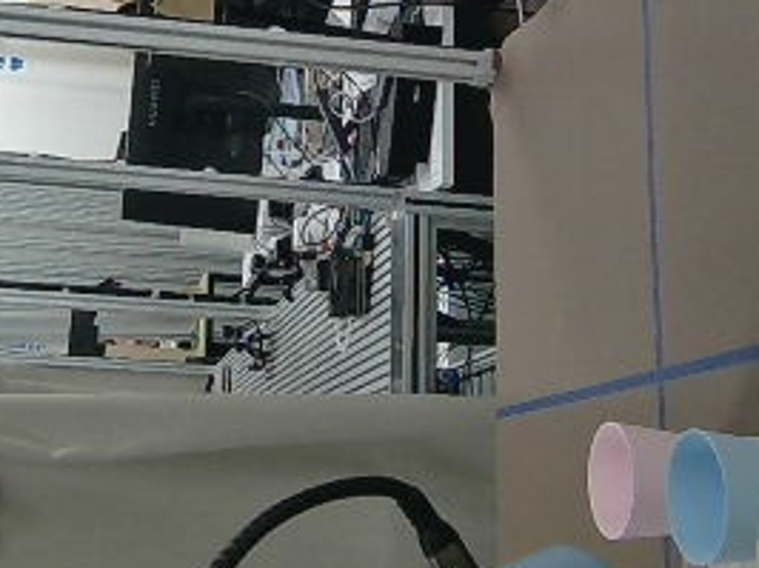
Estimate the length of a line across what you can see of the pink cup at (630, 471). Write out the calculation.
Physical span ≈ 7.1 cm
Opposite edges: (625, 536), (635, 425)
Apparent span = sqrt((635 - 625)^2 + (536 - 425)^2) = 111 px
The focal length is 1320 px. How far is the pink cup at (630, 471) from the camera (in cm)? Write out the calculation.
Depth = focal length * physical span / apparent span = 1320 * 7.1 / 111 = 84.4 cm
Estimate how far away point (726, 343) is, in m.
0.920
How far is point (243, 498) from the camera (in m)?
1.881
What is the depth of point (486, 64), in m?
1.473
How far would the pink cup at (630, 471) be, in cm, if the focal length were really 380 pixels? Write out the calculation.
Depth = focal length * physical span / apparent span = 380 * 7.1 / 111 = 24.3 cm
